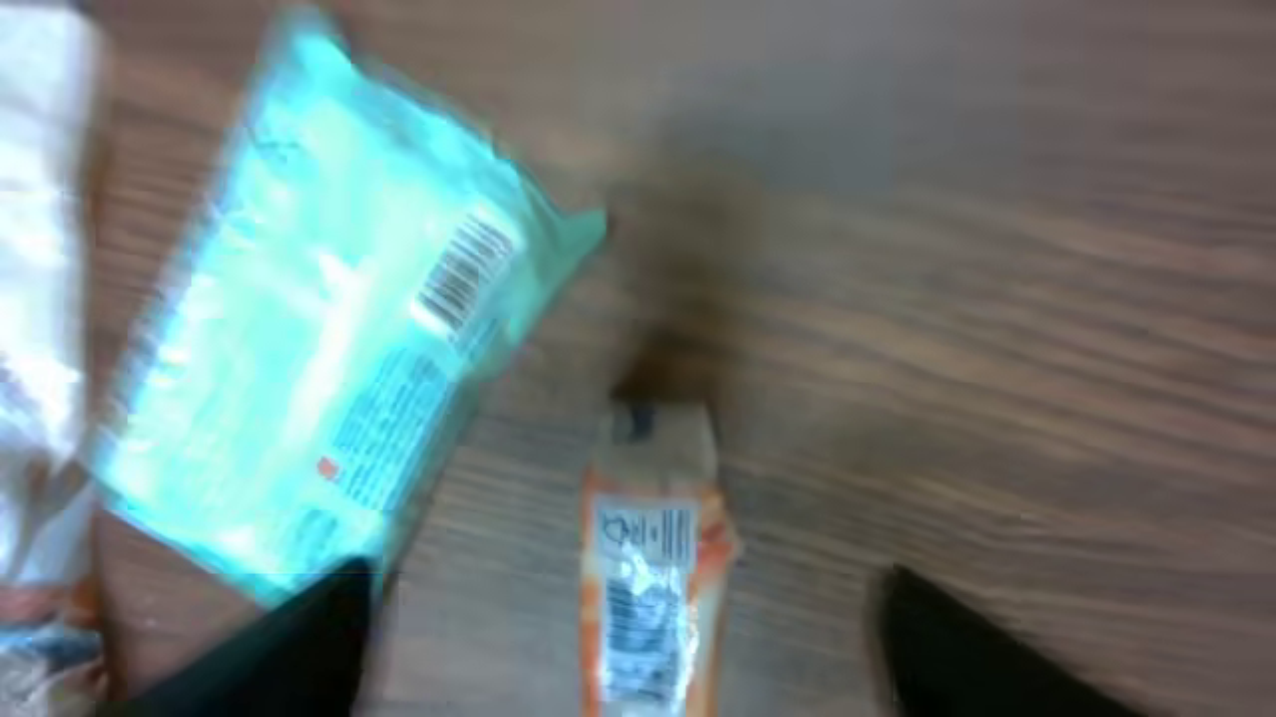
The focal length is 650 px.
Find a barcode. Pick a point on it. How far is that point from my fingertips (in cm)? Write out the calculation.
Where the fingertips would meet: at (631, 593), depth ~ 9.5 cm
Barcode: at (471, 265), depth ~ 14.2 cm
Ahead = object depth - fingertip depth = 14.2 - 9.5 = 4.7 cm
Right of the fingertips ~ -3.5 cm
Down from the fingertips ~ -5.5 cm
Distance = sqrt(ahead**2 + right**2 + down**2) = sqrt(4.7**2 + (-3.5)**2 + (-5.5)**2) = 8.0 cm
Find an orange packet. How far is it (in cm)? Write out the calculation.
Pixel: (662, 544)
Edge pixels: (583, 560), (732, 560)
Apparent span = 732 - 583 = 149 px
Actual span ~ 2.7 cm
Depth = focal length * actual span / apparent span = 650 * 2.7 / 149 = 11.8 cm
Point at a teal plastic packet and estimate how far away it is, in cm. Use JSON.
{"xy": [379, 255], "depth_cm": 14.3}
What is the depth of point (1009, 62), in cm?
14.2
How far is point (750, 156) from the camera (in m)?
0.151
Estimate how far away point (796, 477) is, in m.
0.166
